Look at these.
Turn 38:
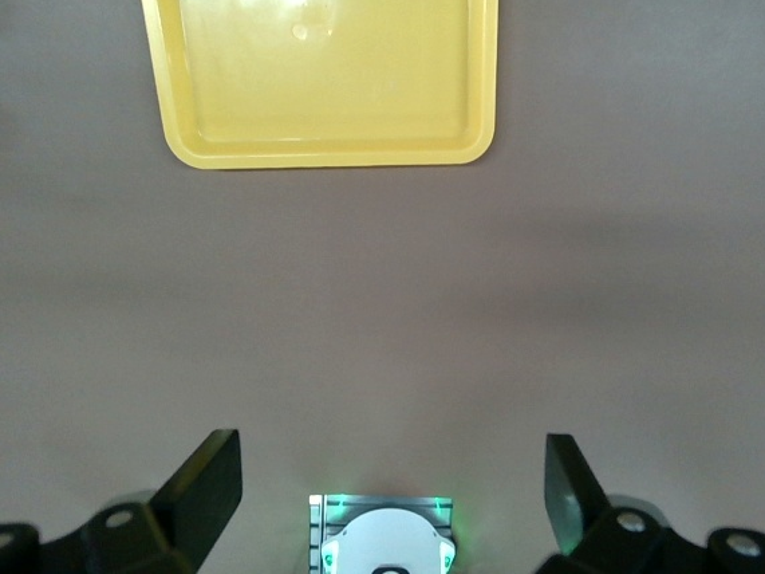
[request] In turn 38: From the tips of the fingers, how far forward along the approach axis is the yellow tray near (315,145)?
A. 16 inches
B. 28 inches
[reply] A. 16 inches
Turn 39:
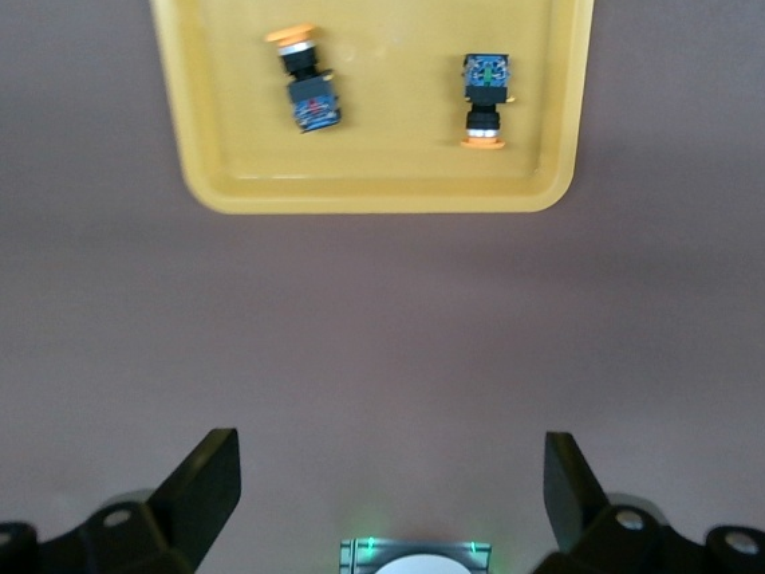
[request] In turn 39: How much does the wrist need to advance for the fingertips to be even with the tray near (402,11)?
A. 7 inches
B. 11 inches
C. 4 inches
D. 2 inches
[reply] B. 11 inches
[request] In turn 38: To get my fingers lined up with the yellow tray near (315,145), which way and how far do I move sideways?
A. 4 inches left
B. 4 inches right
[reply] A. 4 inches left
